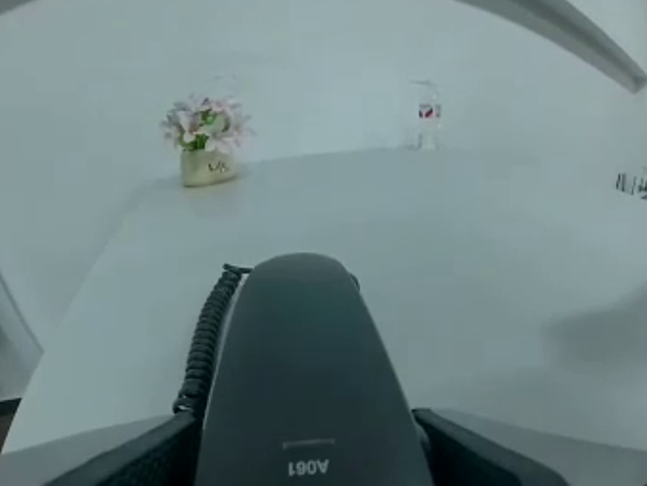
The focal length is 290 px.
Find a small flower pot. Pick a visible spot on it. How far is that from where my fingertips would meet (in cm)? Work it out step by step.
Where the fingertips would meet: at (325, 406), depth ≈ 11.0 cm
Small flower pot: at (205, 169), depth ≈ 56.3 cm
Ahead = object depth - fingertip depth = 56.3 - 11.0 = 45.3 cm
Right of the fingertips ≈ -21.5 cm
Down from the fingertips ≈ -27.0 cm
Distance = √(ahead² + right² + down²) = √(45.3² + (-21.5)² + (-27.0)²) = 57.0 cm
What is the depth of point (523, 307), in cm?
18.5
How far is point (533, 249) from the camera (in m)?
0.26
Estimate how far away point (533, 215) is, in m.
0.34
